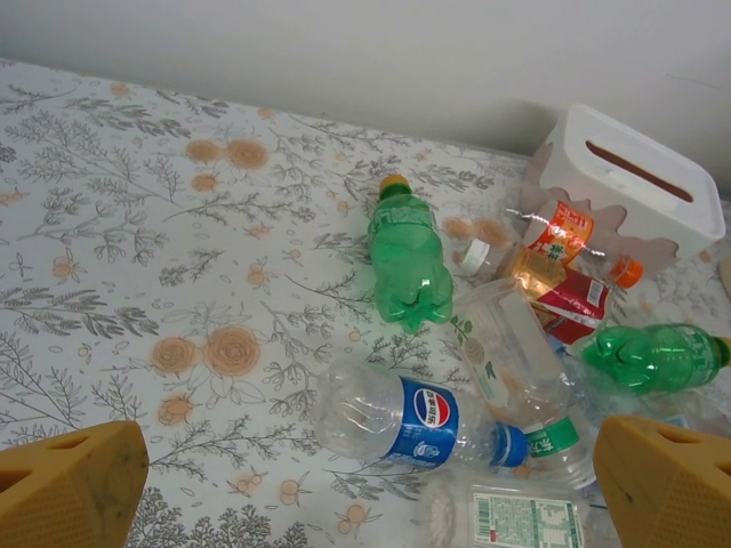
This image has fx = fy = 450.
Edge to edge, the green bottle at column 415, row 288 spans 0.058 m.
As far as I can tell, the green bottle at column 415, row 288 is 0.335 m from the camera.
The blue label at column 427, row 434 is at a depth of 0.285 m.
